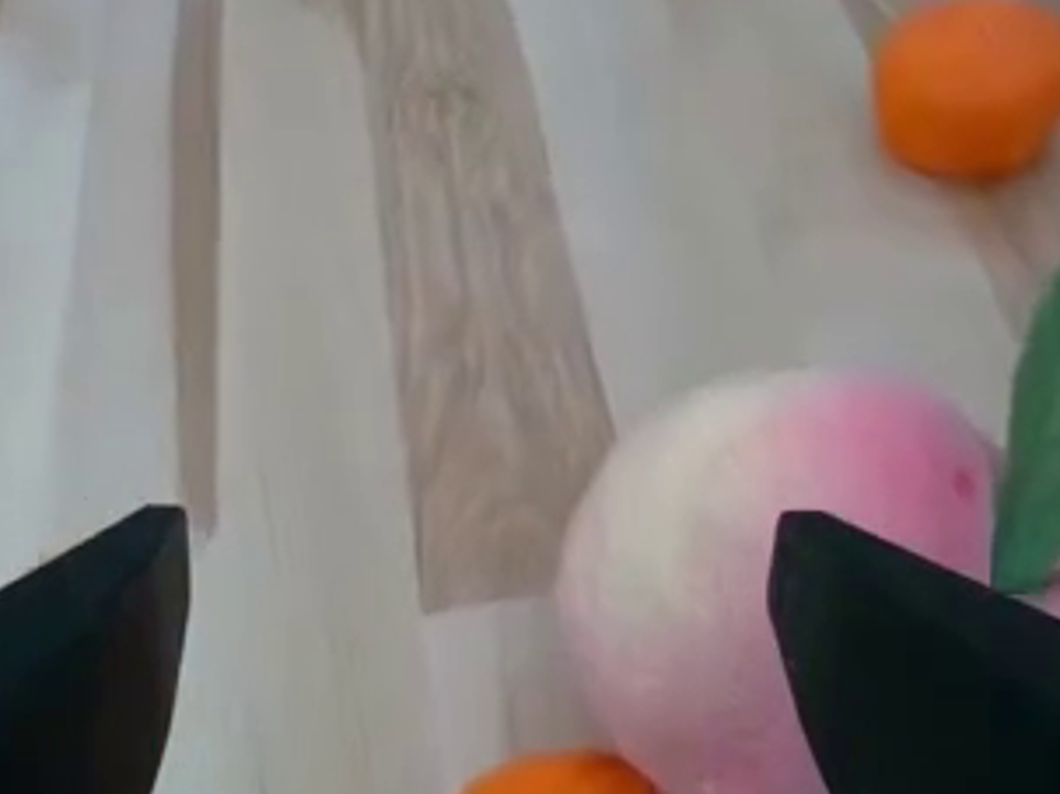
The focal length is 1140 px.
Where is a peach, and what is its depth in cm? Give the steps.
Location: (851, 445)
Edges: (654, 780), (874, 374)
Span in the image = √((874 - 654)² + (780 - 374)²) = 462 px
True span ≈ 6.8 cm
Depth = focal length × true span / span in the image = 1140 × 6.8 / 462 = 16.8 cm
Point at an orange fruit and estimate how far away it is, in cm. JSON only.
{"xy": [977, 61], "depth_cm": 24.9}
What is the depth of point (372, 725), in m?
0.219
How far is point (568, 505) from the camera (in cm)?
23.8
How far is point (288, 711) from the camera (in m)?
0.224
